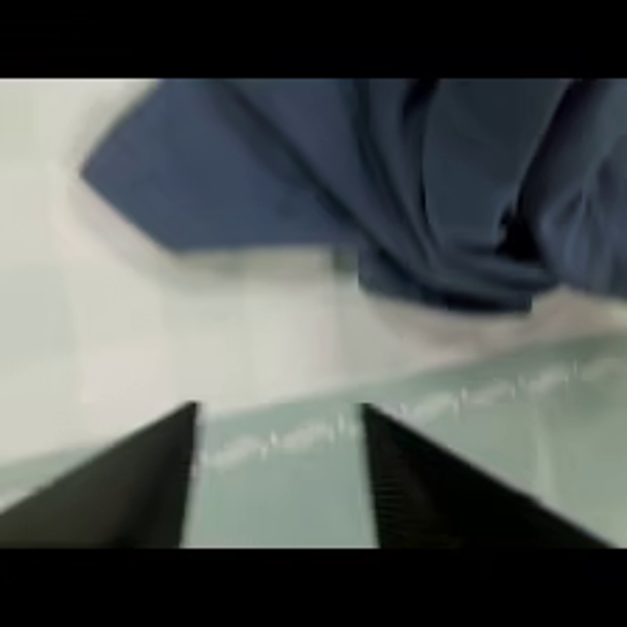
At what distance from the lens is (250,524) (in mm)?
329

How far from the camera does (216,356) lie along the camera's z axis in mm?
317

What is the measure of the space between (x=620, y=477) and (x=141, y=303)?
11.45 inches

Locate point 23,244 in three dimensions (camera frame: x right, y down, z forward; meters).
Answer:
(-0.115, -0.034, 0.287)

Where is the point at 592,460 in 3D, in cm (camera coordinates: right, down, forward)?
(17.2, 7.8, 38.5)

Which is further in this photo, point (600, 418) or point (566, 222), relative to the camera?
point (600, 418)

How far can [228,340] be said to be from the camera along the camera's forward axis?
31.8cm

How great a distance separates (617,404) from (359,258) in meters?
0.183

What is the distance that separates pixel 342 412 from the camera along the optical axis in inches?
13.32

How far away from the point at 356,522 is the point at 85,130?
0.751ft

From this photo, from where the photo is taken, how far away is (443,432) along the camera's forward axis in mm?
356

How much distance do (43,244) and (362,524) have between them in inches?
8.13

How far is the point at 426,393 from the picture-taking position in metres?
0.351

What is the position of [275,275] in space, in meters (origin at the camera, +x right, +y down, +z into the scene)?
(-0.008, -0.023, 0.321)

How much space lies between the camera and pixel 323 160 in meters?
0.309

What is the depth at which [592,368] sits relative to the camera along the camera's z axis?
379 mm

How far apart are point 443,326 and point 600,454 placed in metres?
0.129

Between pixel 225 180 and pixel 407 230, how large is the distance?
86 mm

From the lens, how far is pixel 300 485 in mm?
335

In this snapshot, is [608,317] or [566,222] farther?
[608,317]
